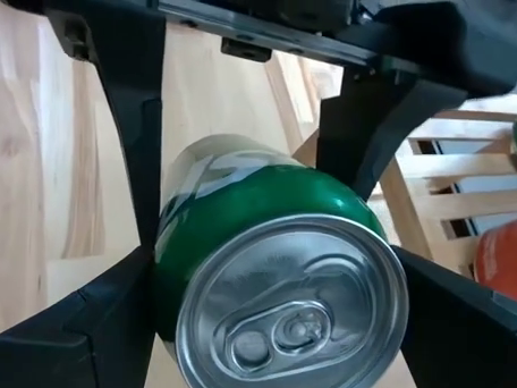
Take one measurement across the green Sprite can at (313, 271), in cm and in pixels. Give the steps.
Real span ≈ 5.6 cm
Edges: (154, 271), (403, 271)
Span in pixels = 403 − 154 = 249 px
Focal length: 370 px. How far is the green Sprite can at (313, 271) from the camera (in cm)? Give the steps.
Distance from the camera = focal length × real span ÷ span in pixels = 370 × 5.6 ÷ 249 = 8.3 cm
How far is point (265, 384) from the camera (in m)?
0.08
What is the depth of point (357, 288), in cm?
8.3
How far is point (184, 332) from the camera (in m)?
0.08
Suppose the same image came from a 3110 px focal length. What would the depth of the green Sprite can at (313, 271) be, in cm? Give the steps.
Distance from the camera = focal length × real span ÷ span in pixels = 3110 × 5.6 ÷ 249 = 69.9 cm
